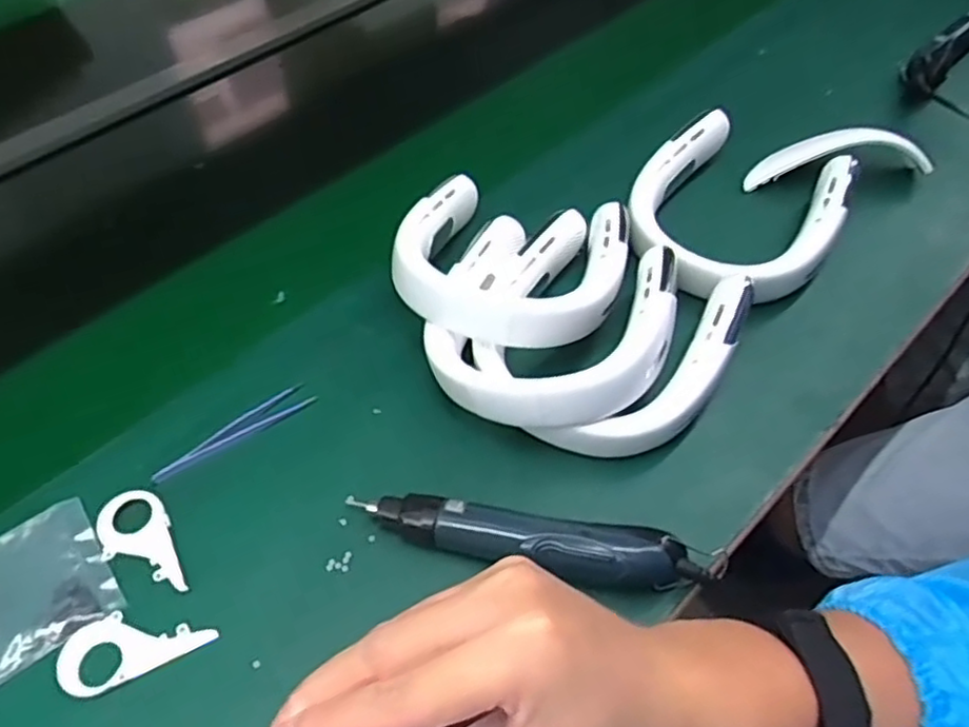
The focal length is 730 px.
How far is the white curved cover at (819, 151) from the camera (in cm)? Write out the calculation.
Edge pixels: (744, 178), (930, 160)
True size across the line of sight: about 18.4 cm
Size in the image = sqrt((930 - 744)^2 + (178 - 160)^2) = 187 px
Depth = focal length * true size / size in the image = 730 * 18.4 / 187 = 71.8 cm
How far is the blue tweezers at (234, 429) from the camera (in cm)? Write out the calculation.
Edge pixels: (154, 482), (310, 397)
True size across the line of sight: about 14.1 cm
Size in the image = sqrt((310 - 154)^2 + (482 - 397)^2) = 178 px
Depth = focal length * true size / size in the image = 730 * 14.1 / 178 = 57.8 cm
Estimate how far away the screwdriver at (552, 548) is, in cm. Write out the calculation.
Edge pixels: (381, 523), (709, 570)
True size across the line of sight: about 22.8 cm
Size in the image = sqrt((709 - 381)^2 + (570 - 523)^2) = 331 px
Depth = focal length * true size / size in the image = 730 * 22.8 / 331 = 50.3 cm
